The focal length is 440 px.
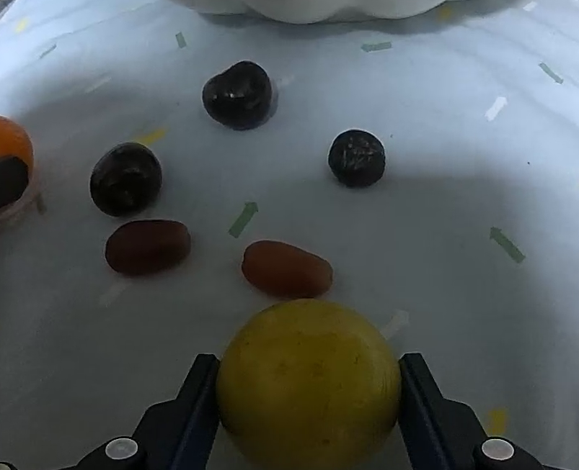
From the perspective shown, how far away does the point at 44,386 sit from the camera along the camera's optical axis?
0.14 metres

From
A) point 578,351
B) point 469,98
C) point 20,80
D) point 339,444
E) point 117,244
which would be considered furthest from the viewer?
point 20,80

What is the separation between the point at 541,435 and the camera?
114 millimetres

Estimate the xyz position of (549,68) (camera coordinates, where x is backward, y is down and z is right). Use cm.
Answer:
(-18.7, -8.6, 13.2)

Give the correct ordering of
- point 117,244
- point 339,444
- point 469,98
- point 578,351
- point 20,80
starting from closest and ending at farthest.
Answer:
point 339,444 < point 578,351 < point 117,244 < point 469,98 < point 20,80

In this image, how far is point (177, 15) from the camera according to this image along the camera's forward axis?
0.23m

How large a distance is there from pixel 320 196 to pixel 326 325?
0.237ft

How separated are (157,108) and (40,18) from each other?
169 mm

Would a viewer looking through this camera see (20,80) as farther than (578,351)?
Yes

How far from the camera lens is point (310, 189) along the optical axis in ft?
0.55

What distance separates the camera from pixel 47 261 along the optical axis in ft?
0.54

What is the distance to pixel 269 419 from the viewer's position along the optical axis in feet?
0.31

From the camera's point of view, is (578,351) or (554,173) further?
(554,173)

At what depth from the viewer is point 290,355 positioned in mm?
97

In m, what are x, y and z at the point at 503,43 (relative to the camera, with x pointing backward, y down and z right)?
(-0.198, -0.101, 0.111)

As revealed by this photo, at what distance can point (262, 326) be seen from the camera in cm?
10.6

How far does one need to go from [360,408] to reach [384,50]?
17.1 centimetres

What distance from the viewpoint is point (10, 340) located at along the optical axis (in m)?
0.15

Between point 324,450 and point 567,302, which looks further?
point 567,302

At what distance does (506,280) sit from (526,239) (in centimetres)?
1.9

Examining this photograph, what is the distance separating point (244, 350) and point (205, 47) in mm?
171

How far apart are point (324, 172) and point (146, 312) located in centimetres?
8.4

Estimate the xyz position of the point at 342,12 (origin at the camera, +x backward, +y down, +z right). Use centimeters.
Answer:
(-18.6, -10.3, 2.3)
